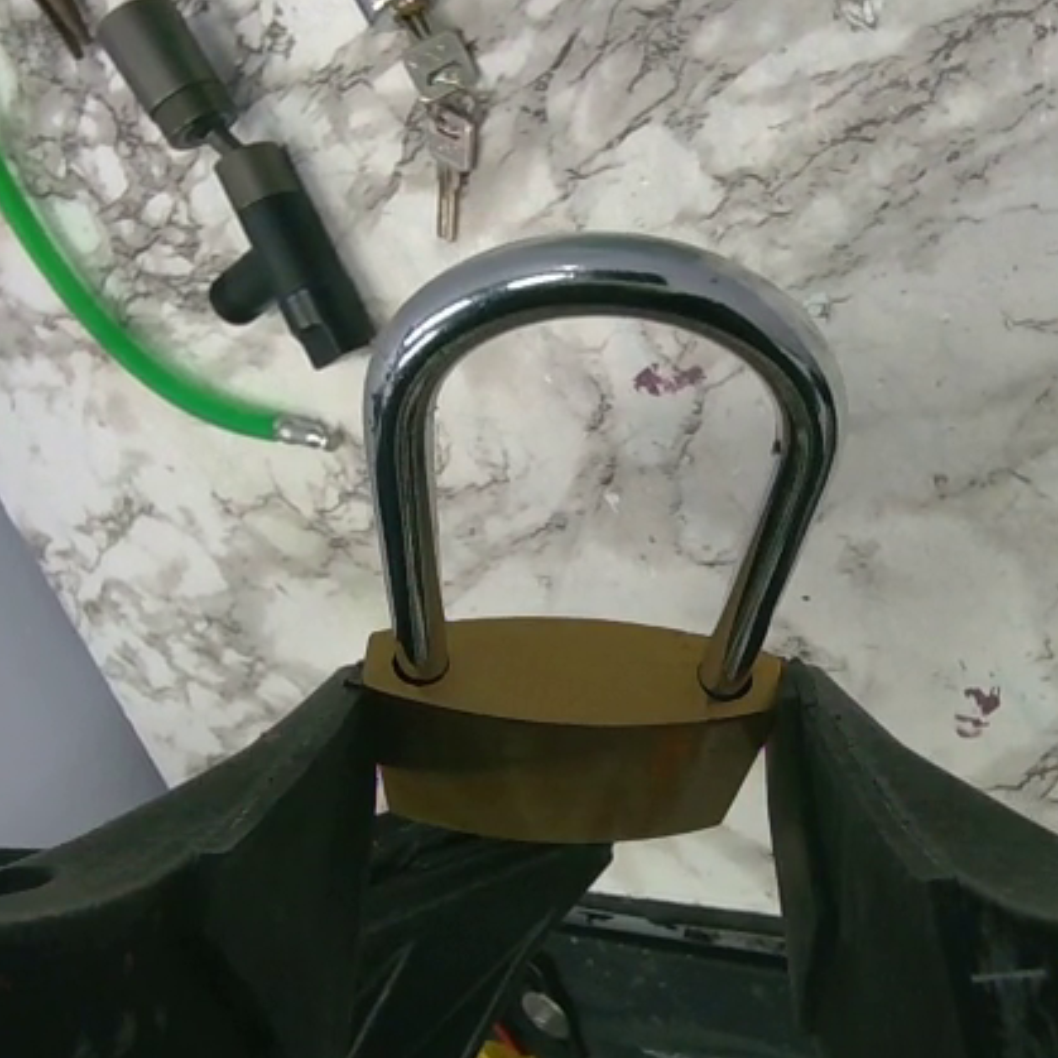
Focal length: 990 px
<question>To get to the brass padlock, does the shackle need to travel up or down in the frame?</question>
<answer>down</answer>
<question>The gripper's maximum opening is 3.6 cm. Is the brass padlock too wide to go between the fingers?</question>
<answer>Yep</answer>
